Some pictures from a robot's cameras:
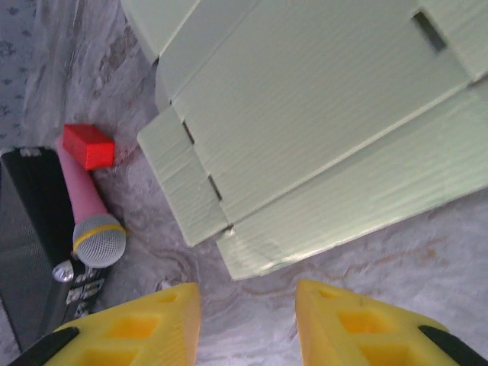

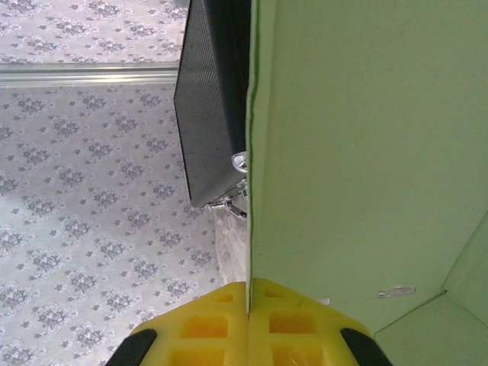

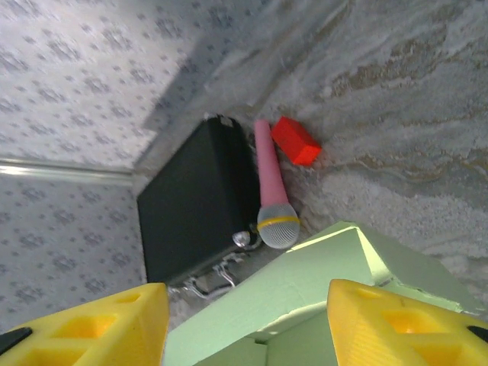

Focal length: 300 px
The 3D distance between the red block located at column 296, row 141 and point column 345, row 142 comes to 0.06 meters.
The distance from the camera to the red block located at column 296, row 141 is 0.35 meters.
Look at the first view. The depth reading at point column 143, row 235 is 0.31 meters.
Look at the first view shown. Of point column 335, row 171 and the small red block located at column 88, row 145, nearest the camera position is point column 335, row 171.
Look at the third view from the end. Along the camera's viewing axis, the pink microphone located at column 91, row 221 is 0.31 meters out.
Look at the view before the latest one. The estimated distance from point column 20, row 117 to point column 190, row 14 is 0.56 meters.
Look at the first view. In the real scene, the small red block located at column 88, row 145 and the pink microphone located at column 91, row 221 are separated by 0.08 meters, point to point.
